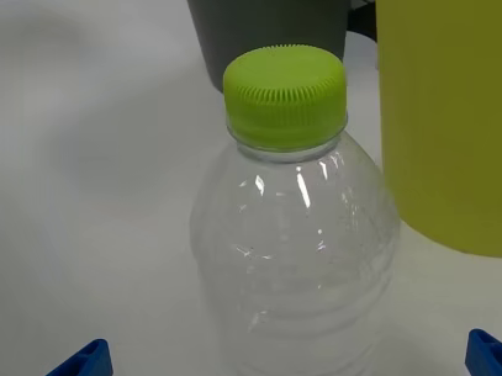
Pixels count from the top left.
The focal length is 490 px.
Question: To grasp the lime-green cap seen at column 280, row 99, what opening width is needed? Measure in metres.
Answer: About 0.030 metres.

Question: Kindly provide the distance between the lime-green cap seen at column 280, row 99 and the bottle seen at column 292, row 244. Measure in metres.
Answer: About 0.039 metres.

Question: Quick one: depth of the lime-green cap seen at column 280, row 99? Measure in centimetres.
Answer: About 11.2 centimetres.

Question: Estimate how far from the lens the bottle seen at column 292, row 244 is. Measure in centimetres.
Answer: About 12.9 centimetres.

